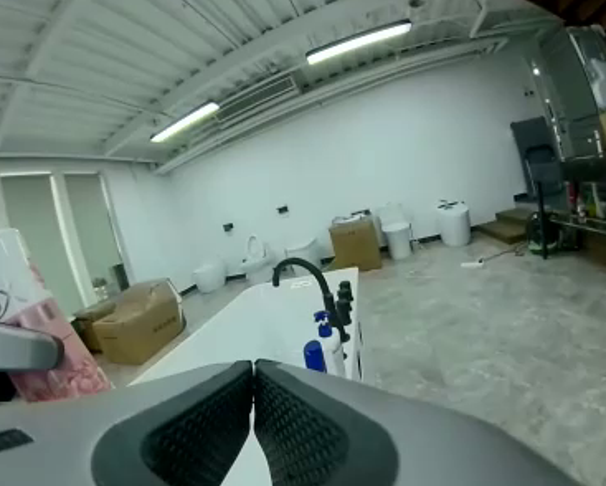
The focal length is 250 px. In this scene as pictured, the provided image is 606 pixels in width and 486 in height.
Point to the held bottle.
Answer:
[10, 304]

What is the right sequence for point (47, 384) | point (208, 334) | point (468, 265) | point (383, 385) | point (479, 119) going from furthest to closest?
point (479, 119) > point (468, 265) > point (383, 385) > point (208, 334) > point (47, 384)

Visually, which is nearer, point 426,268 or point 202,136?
point 426,268

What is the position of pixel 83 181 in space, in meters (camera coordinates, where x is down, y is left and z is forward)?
(-0.946, 3.298, 2.831)

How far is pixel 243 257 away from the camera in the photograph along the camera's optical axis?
4.416 m

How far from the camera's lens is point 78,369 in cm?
13.7

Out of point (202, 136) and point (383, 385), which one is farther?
point (202, 136)

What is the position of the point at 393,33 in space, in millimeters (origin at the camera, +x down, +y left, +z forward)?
(-2222, -1073, 2206)

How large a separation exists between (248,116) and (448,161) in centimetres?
305.4

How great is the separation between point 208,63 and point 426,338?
3.369 m

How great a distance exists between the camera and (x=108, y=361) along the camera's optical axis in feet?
6.603

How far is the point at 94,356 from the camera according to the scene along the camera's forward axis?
6.933 feet

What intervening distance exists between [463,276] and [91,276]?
179.28 inches

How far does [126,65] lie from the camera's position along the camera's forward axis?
178.9cm

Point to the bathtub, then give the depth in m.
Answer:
[256,328], 1.479 m

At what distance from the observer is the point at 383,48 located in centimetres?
308.7

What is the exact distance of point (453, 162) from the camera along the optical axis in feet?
11.297

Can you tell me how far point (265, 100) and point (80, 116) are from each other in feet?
8.081

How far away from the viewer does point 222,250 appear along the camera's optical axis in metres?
4.478
